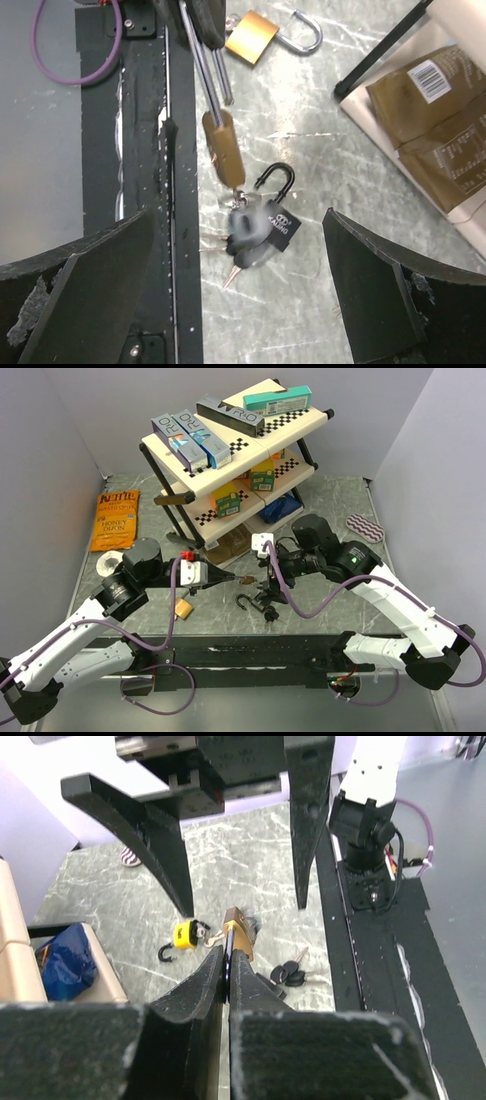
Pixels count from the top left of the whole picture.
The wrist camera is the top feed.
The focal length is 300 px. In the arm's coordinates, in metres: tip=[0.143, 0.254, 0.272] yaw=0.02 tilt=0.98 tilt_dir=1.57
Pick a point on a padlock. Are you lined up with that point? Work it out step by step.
Padlock: pixel (221, 148)
Spot straight below the gripper: (243, 213)
Error right in the image ≈ -0.005 m
Error up in the image ≈ 0.027 m
Image right, in the arm's axes = (cos(yaw), sin(yaw)) = (cos(0.02), sin(0.02)) = (1.000, 0.020)
Image up, in the arm's axes = (-sin(yaw), cos(yaw)) = (-0.020, 1.000)
Move = error right * image right + error up * image up = -0.005 * (1.000, 0.020) + 0.027 * (-0.020, 1.000) = (-0.006, 0.027) m
Target = tip + move = (0.143, 0.254) + (-0.006, 0.027) = (0.137, 0.281) m
Distance to move = sqrt((-0.006)^2 + 0.027^2) = 0.028 m
Lined up (within 0.02 m)? 0.028 >= 0.02, so no
